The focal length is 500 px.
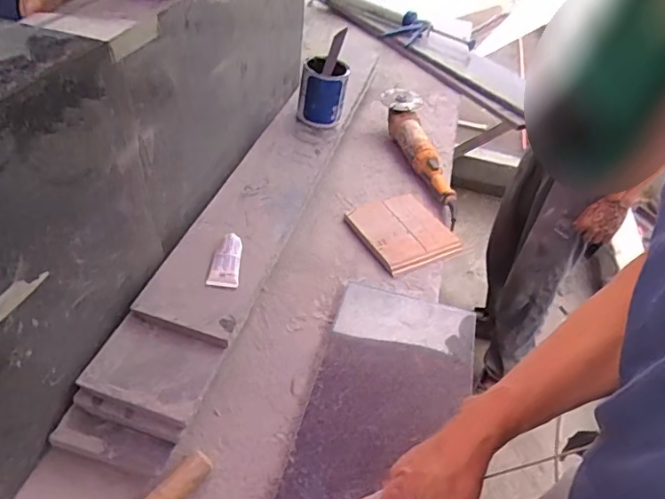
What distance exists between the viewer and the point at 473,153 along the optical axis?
2.422m

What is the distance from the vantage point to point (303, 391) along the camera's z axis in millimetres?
721

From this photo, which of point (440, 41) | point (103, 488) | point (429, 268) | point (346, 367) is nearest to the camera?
point (103, 488)

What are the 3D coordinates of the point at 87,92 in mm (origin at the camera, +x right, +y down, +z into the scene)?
(-256, -164, 520)

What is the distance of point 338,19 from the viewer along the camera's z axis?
2181mm

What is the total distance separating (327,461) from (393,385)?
152 mm

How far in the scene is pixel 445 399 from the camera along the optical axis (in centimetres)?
70.6

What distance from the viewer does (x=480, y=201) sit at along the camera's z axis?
260.7 cm

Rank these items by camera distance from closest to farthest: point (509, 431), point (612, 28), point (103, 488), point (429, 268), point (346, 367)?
point (509, 431)
point (103, 488)
point (346, 367)
point (429, 268)
point (612, 28)

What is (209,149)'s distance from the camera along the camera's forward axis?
36.08 inches

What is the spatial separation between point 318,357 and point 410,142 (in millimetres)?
632

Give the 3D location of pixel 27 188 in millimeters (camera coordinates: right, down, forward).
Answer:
(-290, -58, 474)

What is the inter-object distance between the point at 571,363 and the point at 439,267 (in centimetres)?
50.5

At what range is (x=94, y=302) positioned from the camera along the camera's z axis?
63.1 cm

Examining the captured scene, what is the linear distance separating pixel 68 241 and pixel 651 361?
555mm

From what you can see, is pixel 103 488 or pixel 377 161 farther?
pixel 377 161

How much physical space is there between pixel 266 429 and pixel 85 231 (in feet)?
1.129

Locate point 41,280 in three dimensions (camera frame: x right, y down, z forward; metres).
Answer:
(-0.305, 0.032, 0.522)

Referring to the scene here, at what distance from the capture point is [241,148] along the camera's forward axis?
1.078 meters

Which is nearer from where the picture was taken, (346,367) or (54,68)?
(54,68)

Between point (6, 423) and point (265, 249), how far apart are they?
0.420 meters

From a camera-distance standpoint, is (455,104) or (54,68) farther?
(455,104)

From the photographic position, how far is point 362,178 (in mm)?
1156
